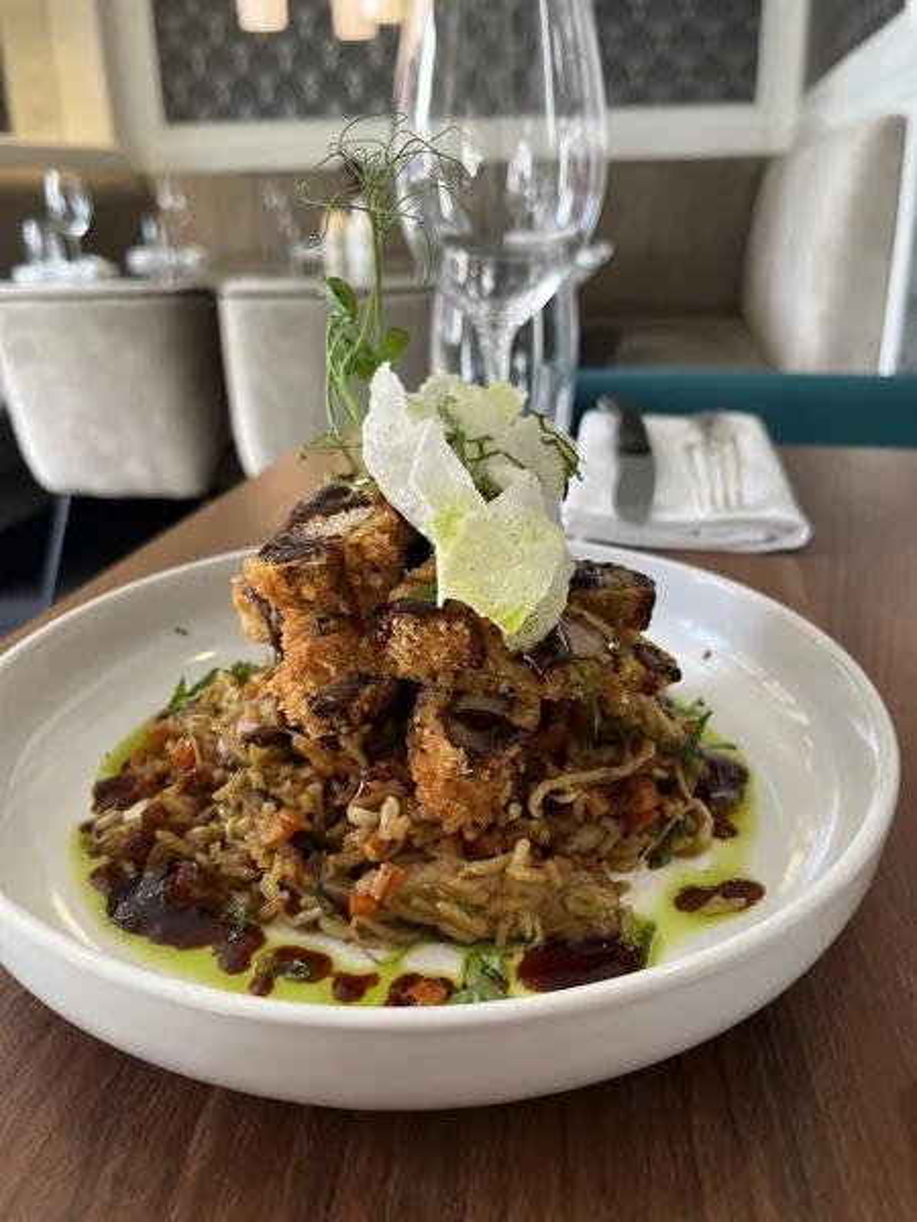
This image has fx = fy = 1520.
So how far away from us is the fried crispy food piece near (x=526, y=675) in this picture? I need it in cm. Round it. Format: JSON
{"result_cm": 39}

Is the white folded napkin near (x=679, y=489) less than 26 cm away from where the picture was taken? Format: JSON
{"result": false}

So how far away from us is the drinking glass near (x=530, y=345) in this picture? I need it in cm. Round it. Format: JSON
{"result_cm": 83}

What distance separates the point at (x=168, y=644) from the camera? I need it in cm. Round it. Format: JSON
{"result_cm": 50}

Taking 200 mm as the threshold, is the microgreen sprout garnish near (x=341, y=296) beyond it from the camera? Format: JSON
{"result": true}

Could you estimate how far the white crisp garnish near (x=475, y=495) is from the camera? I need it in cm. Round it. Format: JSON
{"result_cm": 38}

